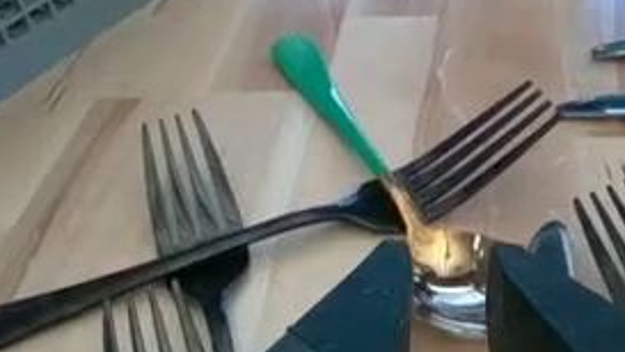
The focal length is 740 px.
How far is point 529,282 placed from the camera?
8.7 centimetres

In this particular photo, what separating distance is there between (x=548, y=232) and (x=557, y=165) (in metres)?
0.030

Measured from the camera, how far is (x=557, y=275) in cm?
8.9

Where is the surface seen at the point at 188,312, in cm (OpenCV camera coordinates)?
(-3.4, 3.8, 21.3)

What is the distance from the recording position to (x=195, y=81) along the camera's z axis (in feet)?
0.991

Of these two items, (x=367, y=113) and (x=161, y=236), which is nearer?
(x=161, y=236)

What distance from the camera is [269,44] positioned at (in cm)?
31.3

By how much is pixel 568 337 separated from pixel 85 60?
0.945ft

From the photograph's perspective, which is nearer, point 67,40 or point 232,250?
point 232,250

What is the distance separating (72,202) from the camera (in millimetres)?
257

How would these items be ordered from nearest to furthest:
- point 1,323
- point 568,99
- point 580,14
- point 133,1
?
point 1,323 → point 568,99 → point 580,14 → point 133,1

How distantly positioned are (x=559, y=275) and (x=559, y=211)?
0.136 metres

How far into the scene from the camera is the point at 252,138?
268 millimetres

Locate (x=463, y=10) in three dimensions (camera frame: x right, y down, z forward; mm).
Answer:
(65, -71, 311)

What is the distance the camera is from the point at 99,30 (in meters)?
0.340

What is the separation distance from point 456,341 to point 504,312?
0.106 m

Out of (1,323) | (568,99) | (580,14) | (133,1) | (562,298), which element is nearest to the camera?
(562,298)

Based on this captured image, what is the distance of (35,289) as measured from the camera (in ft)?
0.753

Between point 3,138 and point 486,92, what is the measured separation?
0.598 ft

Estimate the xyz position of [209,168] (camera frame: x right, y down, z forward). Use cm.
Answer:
(-3.5, -0.3, 25.9)

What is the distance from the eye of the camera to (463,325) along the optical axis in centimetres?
18.3

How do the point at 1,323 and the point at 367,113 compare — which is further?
the point at 367,113

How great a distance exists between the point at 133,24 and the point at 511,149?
189 mm
